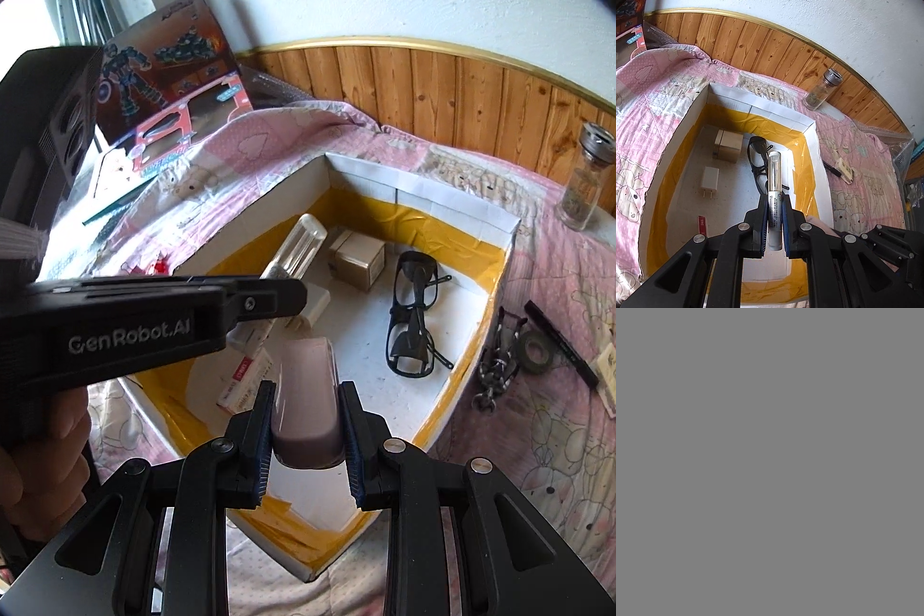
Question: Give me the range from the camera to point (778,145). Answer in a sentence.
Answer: Point (778,145) sits about 0.353 meters away.

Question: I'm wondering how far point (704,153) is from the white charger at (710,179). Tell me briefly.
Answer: Around 0.066 meters, point to point.

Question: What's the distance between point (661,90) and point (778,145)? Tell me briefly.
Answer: 0.388 meters

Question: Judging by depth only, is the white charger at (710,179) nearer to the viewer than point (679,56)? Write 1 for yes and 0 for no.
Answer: 1

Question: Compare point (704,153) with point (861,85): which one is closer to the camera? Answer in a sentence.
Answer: That's point (704,153).

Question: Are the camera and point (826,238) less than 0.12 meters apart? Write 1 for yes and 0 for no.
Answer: 1

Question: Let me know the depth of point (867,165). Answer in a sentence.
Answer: That's 0.529 meters.

